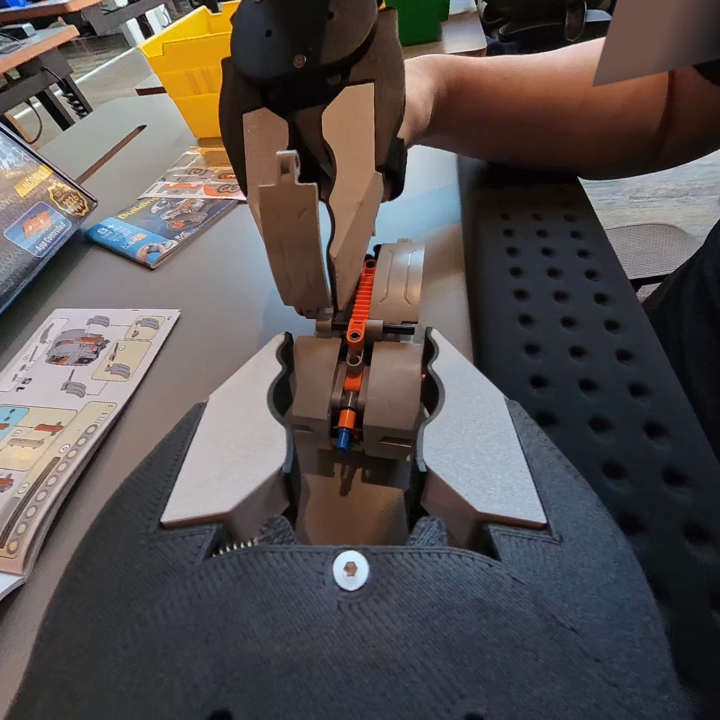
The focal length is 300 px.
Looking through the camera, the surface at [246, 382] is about 9.9 centimeters away.
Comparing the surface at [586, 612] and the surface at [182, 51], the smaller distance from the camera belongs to the surface at [586, 612].
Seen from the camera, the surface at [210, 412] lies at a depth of 8.8 centimeters.
